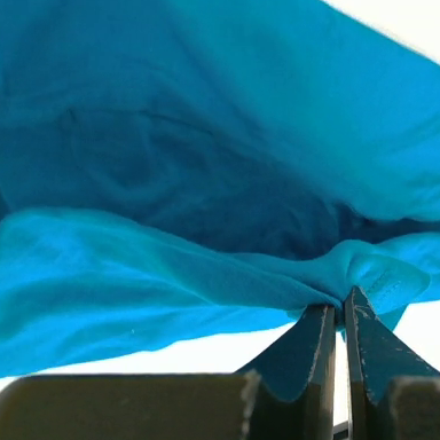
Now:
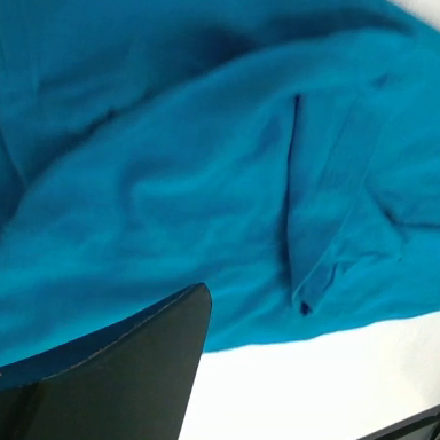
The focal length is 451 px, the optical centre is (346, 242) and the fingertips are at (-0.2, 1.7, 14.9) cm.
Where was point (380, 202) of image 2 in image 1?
[339, 197]
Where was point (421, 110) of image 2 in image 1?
[373, 110]
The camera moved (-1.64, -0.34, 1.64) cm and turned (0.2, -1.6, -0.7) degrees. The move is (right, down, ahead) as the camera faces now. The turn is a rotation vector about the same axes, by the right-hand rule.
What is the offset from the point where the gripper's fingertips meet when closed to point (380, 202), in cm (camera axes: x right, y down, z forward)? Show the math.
Match in image 1: (339, 197)
Lens distortion: small
Corrected for the turn = (339, 197) rotated by (-0.2, 1.6, 0.7) degrees = (352, 199)
Parallax in x = 352 - 380 = -28 px
Pixels from centre = 352 - 346 = 6 px
Depth = (focal length * move right - pixels from centre * move ahead) / parallax = (451 * (-1.64) - 6 * 1.64) / (-28) = (-739.64 - 9.84) / (-28) = -749.48 / (-28) = 26.8 cm
Right of the camera = (x - centre x) * depth / focal length = (380 - 346) * 26.8 / 451 = 2.0 cm
Down from the camera = (y - centre y) * depth / focal length = (202 - 242) * 26.8 / 451 = -2.4 cm
Offset = (right, down, depth) - fingertips = (2.0, -2.4, 26.8) - (-0.2, 1.7, 14.9) = (2.2, -4.1, 11.9) cm
Between the fingers? no
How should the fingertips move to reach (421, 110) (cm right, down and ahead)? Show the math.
Match in image 1: (373, 110)
Lens distortion: small
Corrected for the turn = (373, 110) rotated by (-0.2, 1.6, 0.7) degrees = (387, 112)
Parallax in x = 387 - 421 = -34 px
Pixels from centre = 387 - 346 = 41 px
Depth = (focal length * move right - pixels from centre * move ahead) / parallax = (451 * (-1.64) - 41 * 1.64) / (-34) = (-739.64 - 67.24) / (-34) = -806.88 / (-34) = 23.7 cm
Right of the camera = (x - centre x) * depth / focal length = (421 - 346) * 23.7 / 451 = 3.9 cm
Down from the camera = (y - centre y) * depth / focal length = (110 - 242) * 23.7 / 451 = -6.9 cm
Offset = (right, down, depth) - fingertips = (3.9, -6.9, 23.7) - (-0.2, 1.7, 14.9) = (4.1, -8.6, 8.8) cm
Between the fingers? no
